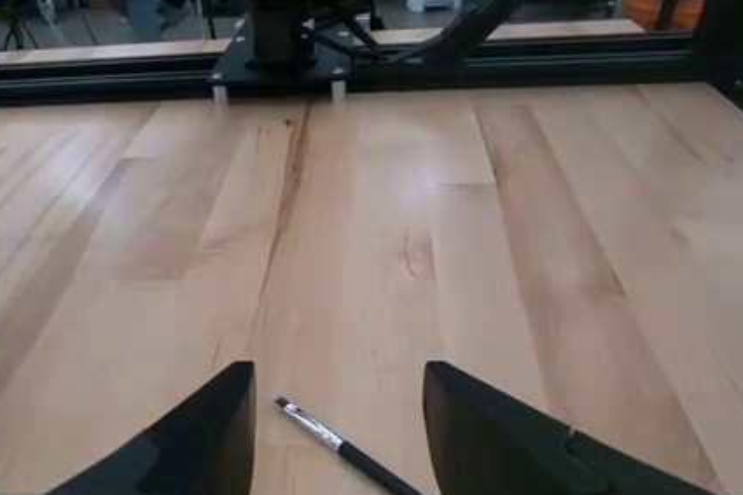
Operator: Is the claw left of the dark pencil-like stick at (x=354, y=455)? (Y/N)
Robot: Y
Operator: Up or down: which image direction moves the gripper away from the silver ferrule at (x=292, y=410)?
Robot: up
